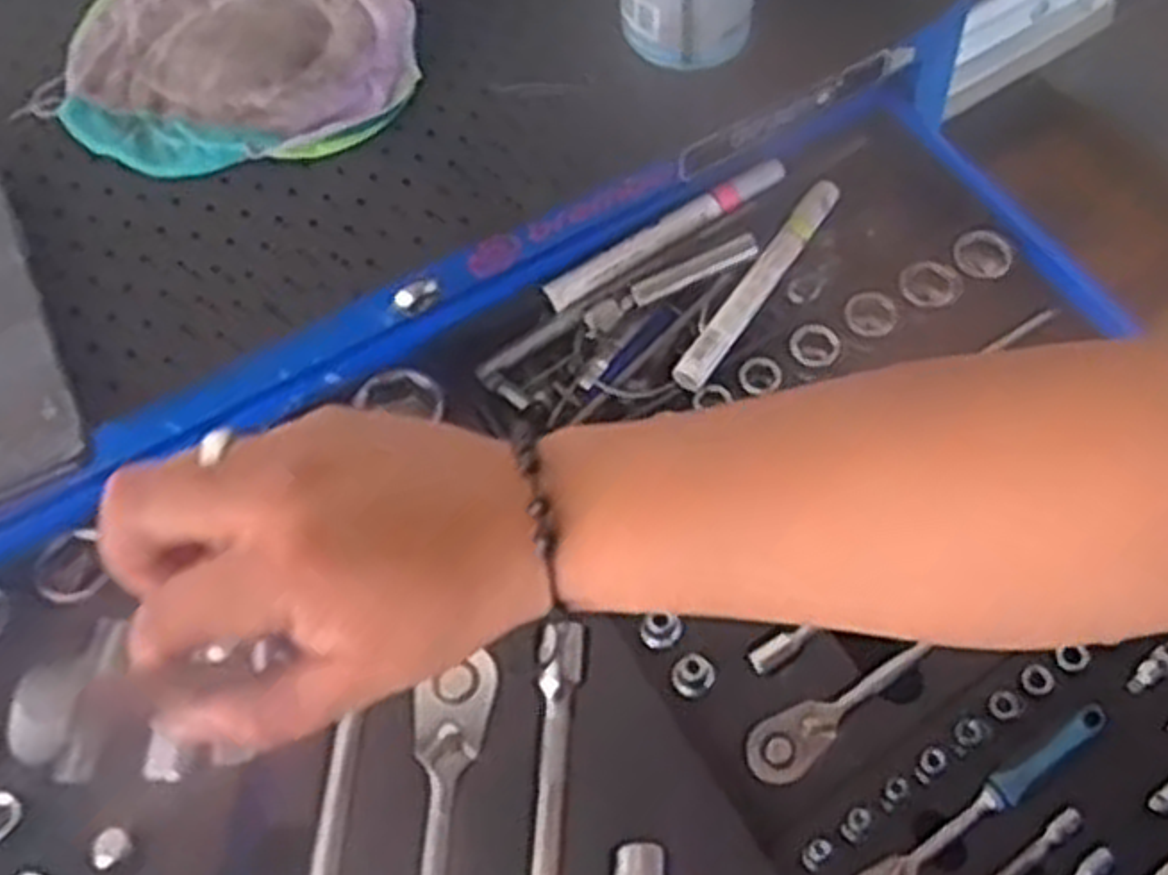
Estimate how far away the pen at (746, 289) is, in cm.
63.7
